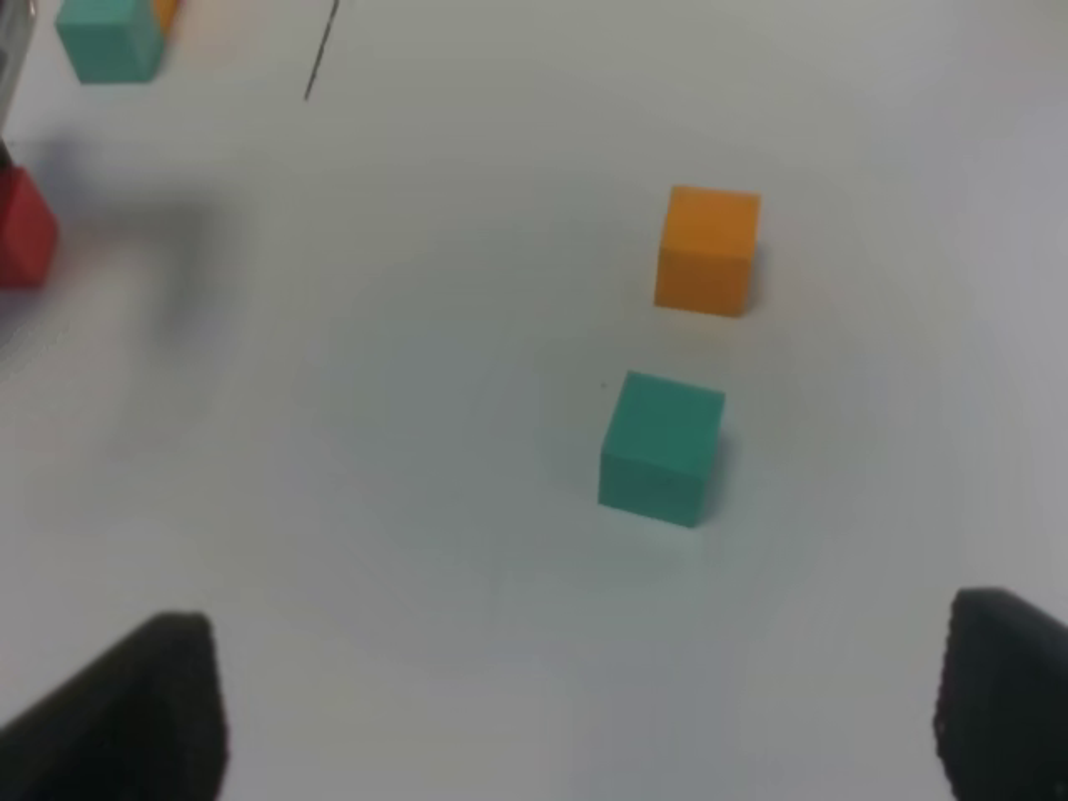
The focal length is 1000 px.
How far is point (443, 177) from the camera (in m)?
0.532
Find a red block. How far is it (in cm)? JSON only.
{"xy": [27, 221], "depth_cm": 47.0}
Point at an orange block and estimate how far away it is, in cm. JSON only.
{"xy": [710, 226], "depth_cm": 44.7}
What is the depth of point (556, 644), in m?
0.370
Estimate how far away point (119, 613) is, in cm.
38.4
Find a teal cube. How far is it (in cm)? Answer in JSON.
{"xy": [658, 454], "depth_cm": 37.6}
